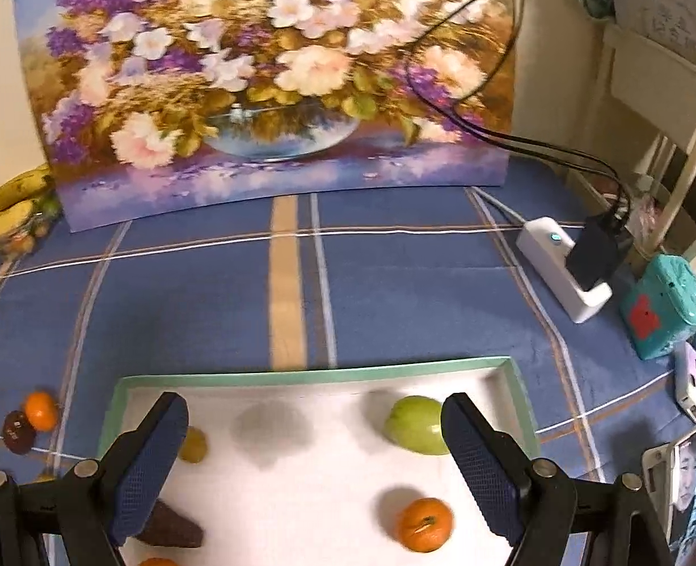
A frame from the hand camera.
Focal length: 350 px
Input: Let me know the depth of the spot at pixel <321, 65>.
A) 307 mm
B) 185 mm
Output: A)
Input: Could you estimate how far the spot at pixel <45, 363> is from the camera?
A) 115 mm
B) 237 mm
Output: B)
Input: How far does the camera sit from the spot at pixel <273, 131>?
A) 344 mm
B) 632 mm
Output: A)
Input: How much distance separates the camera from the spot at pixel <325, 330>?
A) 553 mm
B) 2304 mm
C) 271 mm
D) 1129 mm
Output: C)
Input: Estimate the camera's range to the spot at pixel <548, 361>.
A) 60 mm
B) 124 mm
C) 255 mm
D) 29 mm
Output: C)
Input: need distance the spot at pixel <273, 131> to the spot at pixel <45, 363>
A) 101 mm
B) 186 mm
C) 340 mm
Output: C)
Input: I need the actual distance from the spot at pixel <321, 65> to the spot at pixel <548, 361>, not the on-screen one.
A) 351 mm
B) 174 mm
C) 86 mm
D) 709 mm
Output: A)
